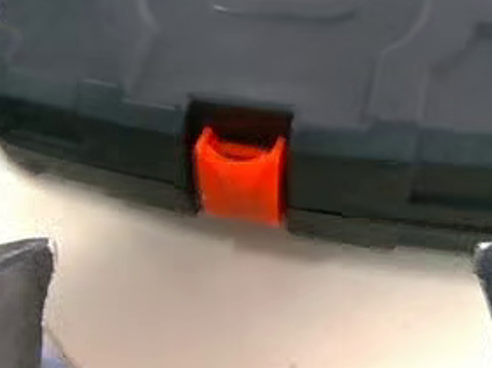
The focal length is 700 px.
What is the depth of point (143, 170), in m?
0.25
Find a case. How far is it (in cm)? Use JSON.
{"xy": [379, 79], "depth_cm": 21.7}
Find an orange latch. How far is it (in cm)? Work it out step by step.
Position in the image: (239, 177)
Endpoints: (194, 170), (282, 182)
Span in the image = sqrt((282 - 194)**2 + (182 - 170)**2) = 89 px
Physical span ~ 3.0 cm
Depth = focal length * physical span / span in the image = 700 * 3.0 / 89 = 23.6 cm
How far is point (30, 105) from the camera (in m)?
0.25
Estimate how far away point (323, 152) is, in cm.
21.4
